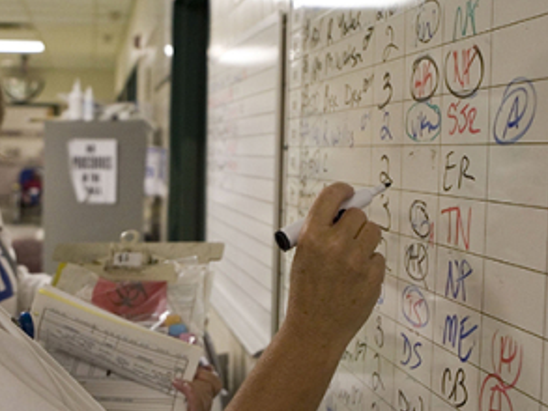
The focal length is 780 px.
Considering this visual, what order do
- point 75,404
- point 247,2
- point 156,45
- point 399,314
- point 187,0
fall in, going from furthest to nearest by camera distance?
point 156,45
point 187,0
point 247,2
point 399,314
point 75,404

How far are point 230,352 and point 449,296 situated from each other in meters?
1.38

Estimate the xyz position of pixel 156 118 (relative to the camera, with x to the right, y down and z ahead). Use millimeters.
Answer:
(-708, -521, 4624)

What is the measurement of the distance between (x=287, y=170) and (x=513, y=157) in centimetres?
85

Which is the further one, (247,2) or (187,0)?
(187,0)

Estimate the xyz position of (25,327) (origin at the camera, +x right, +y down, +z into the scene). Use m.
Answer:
(-0.39, 0.19, 1.19)

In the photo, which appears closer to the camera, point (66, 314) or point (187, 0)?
point (66, 314)

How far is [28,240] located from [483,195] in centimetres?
447

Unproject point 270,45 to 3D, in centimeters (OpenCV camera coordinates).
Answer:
(-1, -35, 172)

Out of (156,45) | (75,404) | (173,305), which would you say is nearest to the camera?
(75,404)

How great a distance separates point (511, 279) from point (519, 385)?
0.09m

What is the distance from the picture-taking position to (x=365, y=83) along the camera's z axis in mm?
1095

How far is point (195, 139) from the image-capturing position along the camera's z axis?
360cm

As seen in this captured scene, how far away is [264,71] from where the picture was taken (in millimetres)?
1786

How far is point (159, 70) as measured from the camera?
432 cm

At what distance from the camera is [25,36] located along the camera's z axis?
897 centimetres

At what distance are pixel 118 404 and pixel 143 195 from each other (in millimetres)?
2568

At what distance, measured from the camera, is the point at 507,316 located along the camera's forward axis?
2.41 ft

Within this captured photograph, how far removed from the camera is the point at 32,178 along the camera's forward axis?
9486mm

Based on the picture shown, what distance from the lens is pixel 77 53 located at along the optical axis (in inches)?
399

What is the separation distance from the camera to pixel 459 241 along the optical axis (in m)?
0.83

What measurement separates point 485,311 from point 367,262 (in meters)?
0.14

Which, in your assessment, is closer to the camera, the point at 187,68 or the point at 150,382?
the point at 150,382
